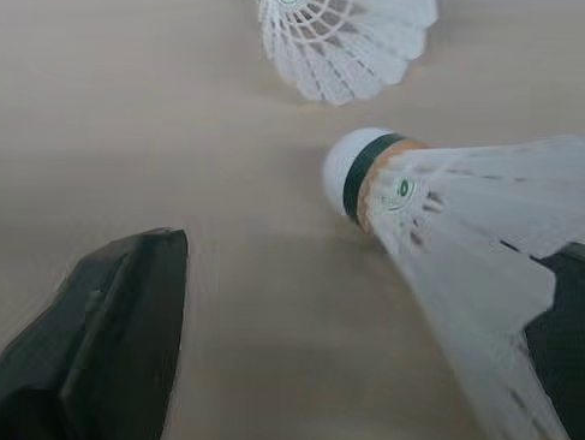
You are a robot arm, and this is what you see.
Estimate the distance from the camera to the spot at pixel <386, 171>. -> 10.3 centimeters
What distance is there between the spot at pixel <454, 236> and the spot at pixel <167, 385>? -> 6.0 centimeters
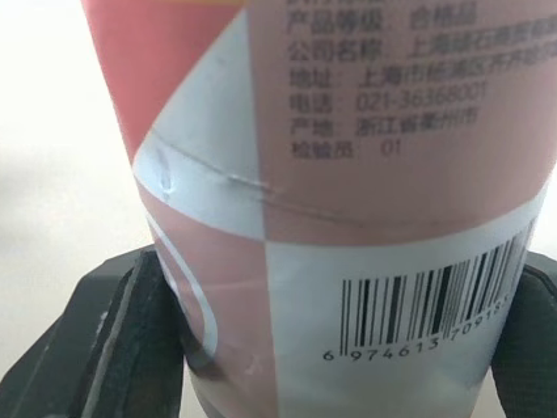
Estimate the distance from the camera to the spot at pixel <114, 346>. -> 6.1 centimeters
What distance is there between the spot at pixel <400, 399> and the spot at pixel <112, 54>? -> 5.5 centimeters
